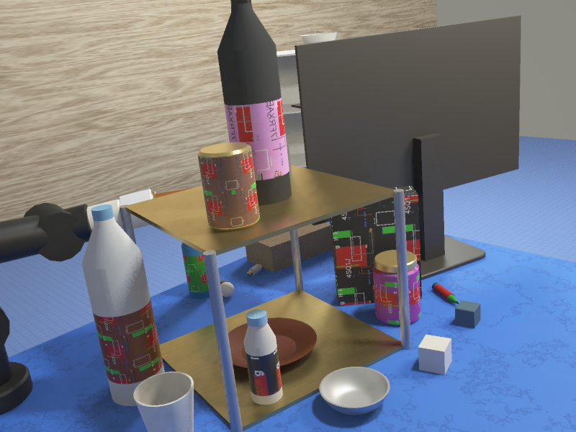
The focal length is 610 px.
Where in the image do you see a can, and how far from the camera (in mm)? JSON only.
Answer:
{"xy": [229, 186], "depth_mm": 819}

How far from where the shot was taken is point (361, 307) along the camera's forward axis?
1.179 metres

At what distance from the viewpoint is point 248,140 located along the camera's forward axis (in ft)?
2.987

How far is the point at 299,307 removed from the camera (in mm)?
1193

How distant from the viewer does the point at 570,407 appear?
838mm

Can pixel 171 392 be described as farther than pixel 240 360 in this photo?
No

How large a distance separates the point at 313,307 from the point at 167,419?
0.438m

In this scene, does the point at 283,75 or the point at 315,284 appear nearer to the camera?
the point at 315,284

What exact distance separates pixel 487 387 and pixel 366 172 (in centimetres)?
49.6

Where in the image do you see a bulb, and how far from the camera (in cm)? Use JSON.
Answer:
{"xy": [227, 288], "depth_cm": 127.1}

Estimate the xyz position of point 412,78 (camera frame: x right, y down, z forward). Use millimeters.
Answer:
(252, -278, 1234)

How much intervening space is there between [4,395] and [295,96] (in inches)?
75.74

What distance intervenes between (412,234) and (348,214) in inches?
5.02

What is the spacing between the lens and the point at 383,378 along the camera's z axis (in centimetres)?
90.0

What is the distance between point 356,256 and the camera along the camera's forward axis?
116.0cm

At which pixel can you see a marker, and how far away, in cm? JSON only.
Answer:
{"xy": [444, 293], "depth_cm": 117.0}

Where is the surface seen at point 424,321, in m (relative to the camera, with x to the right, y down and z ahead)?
(0.247, 0.191, 1.104)

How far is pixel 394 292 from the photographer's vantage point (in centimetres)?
107.2

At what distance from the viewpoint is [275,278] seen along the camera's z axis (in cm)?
135.3

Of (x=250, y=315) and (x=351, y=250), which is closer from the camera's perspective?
(x=250, y=315)

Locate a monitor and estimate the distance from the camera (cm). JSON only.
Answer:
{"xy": [416, 116], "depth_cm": 126.0}
